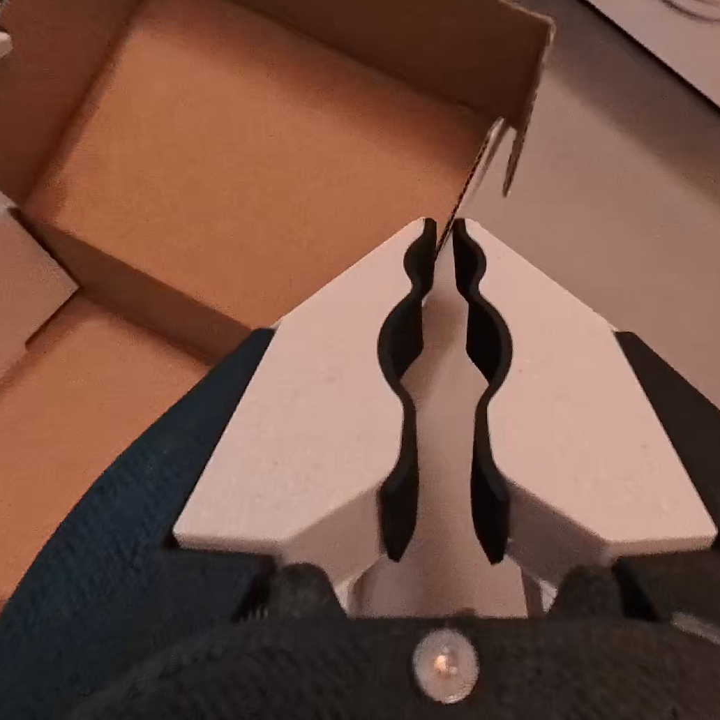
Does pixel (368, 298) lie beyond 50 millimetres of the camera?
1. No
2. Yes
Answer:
2
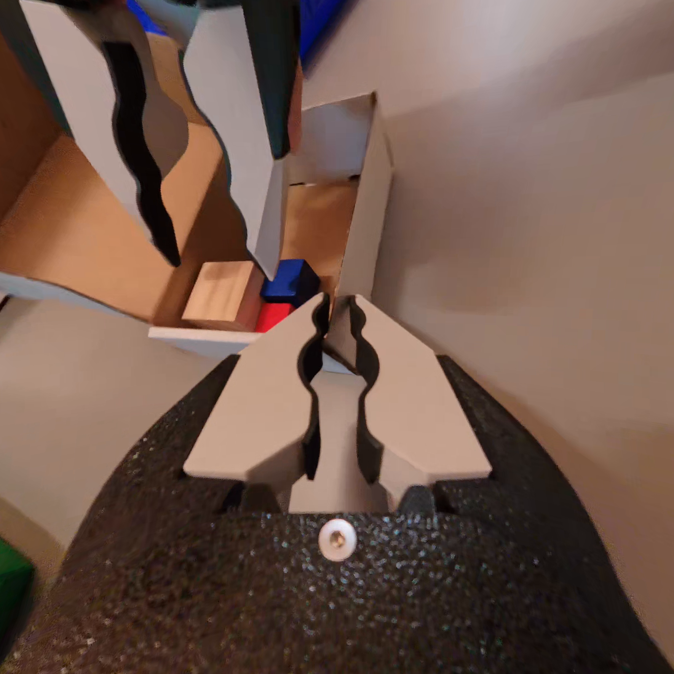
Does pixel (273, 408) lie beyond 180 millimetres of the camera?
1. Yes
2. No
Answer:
2
